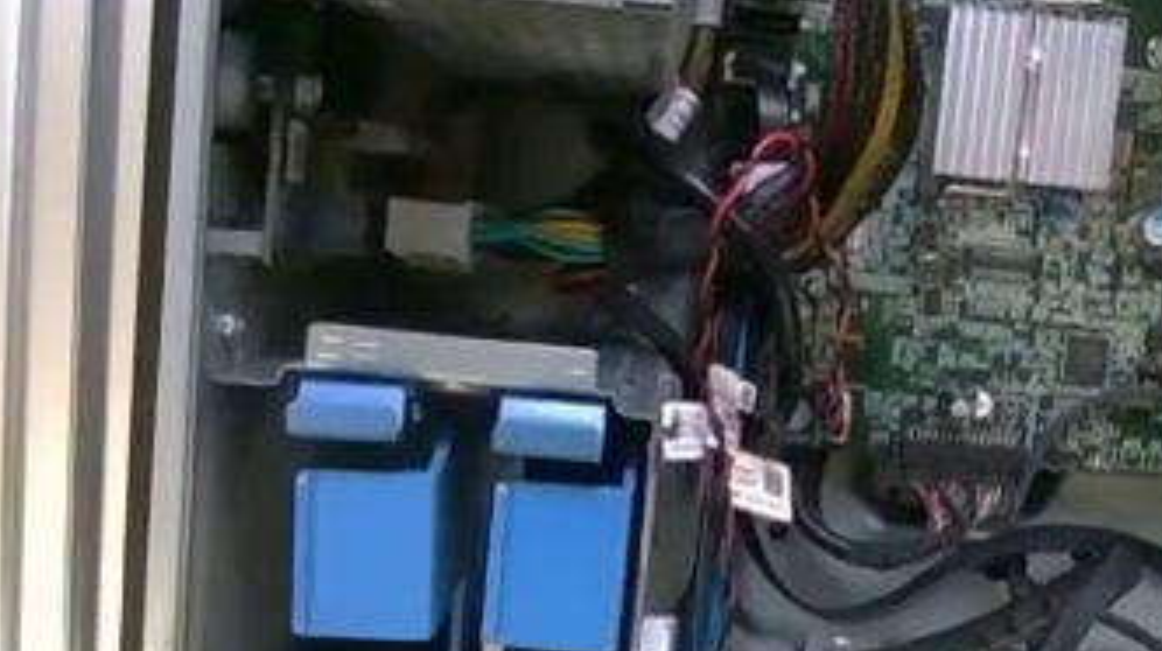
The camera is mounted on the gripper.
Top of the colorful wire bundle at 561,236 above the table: 0.085 m.
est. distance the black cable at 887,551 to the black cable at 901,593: 0.018 m.
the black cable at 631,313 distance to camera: 0.288 m.
